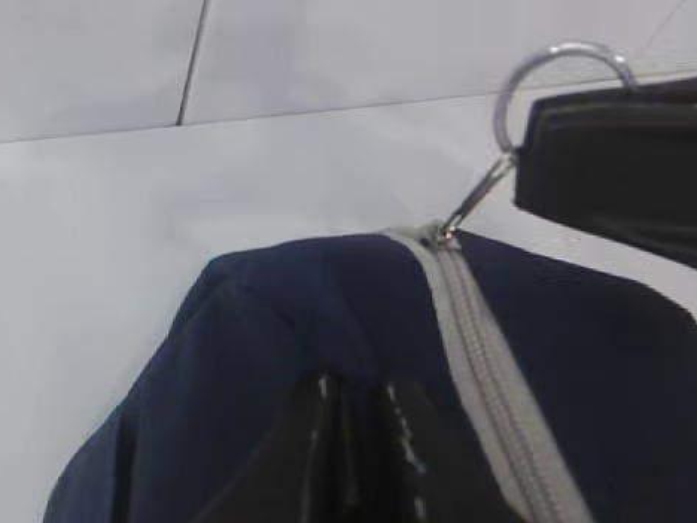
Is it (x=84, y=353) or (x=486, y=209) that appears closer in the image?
(x=84, y=353)

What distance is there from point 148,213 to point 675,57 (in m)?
0.459

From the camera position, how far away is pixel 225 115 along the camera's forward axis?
1.385 feet

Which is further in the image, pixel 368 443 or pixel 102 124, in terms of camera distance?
pixel 102 124

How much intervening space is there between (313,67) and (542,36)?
0.565 feet

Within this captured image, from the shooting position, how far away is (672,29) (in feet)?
1.827

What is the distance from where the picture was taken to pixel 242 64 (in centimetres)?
39.1

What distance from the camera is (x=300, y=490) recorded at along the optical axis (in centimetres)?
8.3

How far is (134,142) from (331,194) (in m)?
0.109

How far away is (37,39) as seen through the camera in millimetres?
318

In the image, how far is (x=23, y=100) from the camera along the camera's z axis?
1.136 feet

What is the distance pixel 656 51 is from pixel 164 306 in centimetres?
44.7

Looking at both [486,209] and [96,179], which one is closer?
[96,179]

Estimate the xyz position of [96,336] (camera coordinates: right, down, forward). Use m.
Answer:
(-0.108, 0.032, 0.316)

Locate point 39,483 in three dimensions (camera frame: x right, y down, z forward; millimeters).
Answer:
(-115, 82, 276)

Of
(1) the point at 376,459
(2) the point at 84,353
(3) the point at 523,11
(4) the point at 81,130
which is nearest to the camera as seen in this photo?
(1) the point at 376,459

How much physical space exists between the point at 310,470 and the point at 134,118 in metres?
0.339

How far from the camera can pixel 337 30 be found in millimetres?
397

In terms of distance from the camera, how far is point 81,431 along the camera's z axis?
0.290 metres

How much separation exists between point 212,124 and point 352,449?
0.337 metres

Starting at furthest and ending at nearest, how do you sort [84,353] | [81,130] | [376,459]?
1. [81,130]
2. [84,353]
3. [376,459]

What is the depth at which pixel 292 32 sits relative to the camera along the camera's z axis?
0.383 metres

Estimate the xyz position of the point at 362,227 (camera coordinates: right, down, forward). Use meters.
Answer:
(0.008, -0.019, 0.404)
